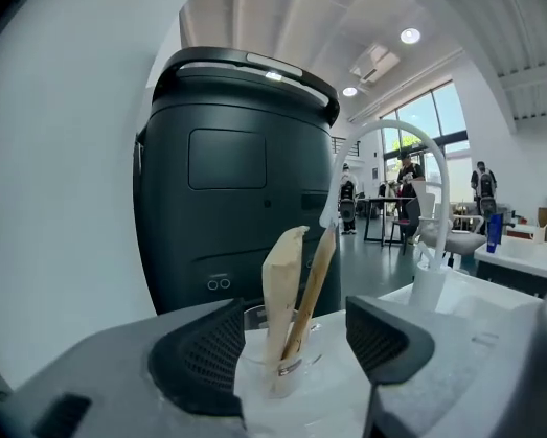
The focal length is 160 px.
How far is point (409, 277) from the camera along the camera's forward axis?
1127mm

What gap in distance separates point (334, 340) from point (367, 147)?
23.603 feet

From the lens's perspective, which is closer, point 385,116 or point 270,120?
point 270,120

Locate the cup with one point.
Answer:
(276,374)

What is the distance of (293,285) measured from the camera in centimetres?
9.2

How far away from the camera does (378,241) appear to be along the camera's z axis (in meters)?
2.249

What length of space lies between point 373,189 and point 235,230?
6550mm

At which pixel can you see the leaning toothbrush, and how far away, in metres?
(317,272), 0.108 metres

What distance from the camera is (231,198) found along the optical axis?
317mm

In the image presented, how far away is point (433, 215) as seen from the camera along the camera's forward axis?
0.866 metres

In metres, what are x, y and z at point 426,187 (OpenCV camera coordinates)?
(1.279, -0.281, 0.956)

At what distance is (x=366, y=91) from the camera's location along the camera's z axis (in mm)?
4311

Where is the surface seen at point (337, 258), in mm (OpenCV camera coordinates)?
(204, 130, 472)

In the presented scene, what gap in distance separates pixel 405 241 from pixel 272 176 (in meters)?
2.234

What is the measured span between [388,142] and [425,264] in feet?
22.090

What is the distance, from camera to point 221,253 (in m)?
0.317

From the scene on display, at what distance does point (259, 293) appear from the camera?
353 millimetres

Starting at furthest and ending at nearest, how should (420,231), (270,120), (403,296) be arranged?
1. (420,231)
2. (270,120)
3. (403,296)

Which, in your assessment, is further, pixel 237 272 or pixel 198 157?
pixel 237 272
